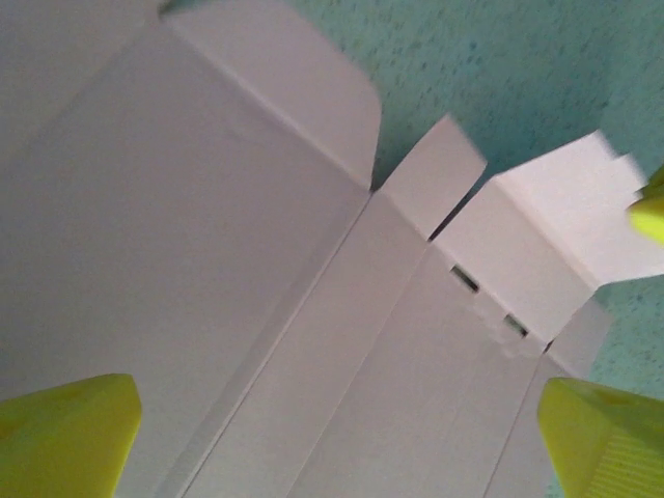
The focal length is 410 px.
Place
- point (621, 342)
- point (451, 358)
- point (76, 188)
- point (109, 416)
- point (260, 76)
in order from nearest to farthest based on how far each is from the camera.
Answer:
point (109, 416) → point (76, 188) → point (260, 76) → point (451, 358) → point (621, 342)

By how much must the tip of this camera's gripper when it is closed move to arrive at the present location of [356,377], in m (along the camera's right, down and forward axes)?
(0.010, 0.024, 0.090)

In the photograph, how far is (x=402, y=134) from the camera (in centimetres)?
20.3

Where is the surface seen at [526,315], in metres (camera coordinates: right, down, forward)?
(0.104, 0.036, 0.214)

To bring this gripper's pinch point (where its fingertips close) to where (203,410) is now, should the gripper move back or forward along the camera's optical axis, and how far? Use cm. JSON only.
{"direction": "forward", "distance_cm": 6.5}

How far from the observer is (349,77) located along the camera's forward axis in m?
0.195

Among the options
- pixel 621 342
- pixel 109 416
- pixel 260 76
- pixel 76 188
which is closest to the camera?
pixel 109 416

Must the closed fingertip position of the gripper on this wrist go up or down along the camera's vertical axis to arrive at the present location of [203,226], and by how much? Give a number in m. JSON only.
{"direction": "up", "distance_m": 0.043}

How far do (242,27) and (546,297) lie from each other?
0.200 meters

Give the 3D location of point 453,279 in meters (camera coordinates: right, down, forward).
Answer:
(0.059, 0.015, 0.195)

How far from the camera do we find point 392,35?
0.677 feet

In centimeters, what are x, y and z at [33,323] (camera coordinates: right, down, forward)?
(-10.4, 2.6, 14.0)

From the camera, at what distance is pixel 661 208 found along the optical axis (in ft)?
0.522

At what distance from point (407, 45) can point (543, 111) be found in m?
0.097

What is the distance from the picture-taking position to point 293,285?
0.176 m

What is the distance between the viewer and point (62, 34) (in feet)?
0.495

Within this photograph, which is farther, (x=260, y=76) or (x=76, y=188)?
(x=260, y=76)

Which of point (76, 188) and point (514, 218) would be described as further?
point (514, 218)

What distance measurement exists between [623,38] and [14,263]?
0.373 meters

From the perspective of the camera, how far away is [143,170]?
0.157 metres

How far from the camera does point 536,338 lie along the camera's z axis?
0.729ft

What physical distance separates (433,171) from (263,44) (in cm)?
9.7

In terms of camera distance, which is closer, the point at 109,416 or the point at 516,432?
the point at 109,416

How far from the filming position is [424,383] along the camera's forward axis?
0.196 metres

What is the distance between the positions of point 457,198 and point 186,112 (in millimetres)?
129

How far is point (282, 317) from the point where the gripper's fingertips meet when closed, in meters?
0.083
